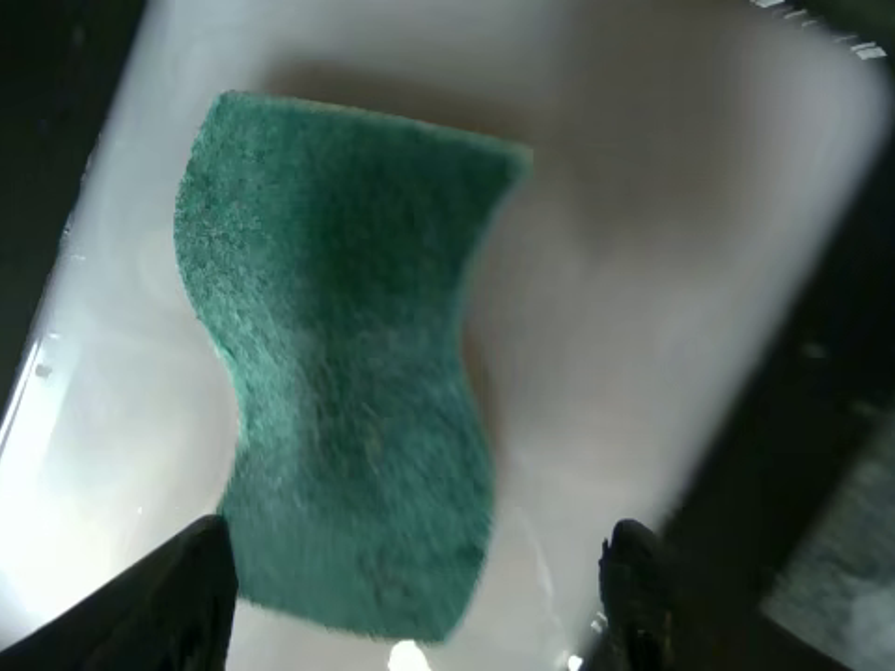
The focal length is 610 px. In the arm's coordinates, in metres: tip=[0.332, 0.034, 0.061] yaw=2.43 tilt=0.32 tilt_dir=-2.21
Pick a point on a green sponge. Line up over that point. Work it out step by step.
Green sponge: at (336, 198)
Going straight down, the gripper lands at: (419, 466)
Offset right in the picture ~ -0.016 m
Offset up in the picture ~ 0.057 m
Picture right, in the arm's axes = (cos(yaw), sin(yaw)) = (cos(2.43), sin(2.43)) = (-0.757, 0.653)
Picture up, in the arm's axes = (-sin(yaw), cos(yaw)) = (-0.653, -0.757)
Move = offset right * picture right + offset up * picture up = -0.016 * (-0.757, 0.653) + 0.057 * (-0.653, -0.757) = (-0.025, -0.054) m
Target = tip + move = (0.332, 0.034) + (-0.025, -0.054) = (0.307, -0.020) m
Length of the move = sqrt((-0.025)**2 + (-0.054)**2) = 0.060 m
Already lined up (within 0.02 m)? 0.060 >= 0.02, so no
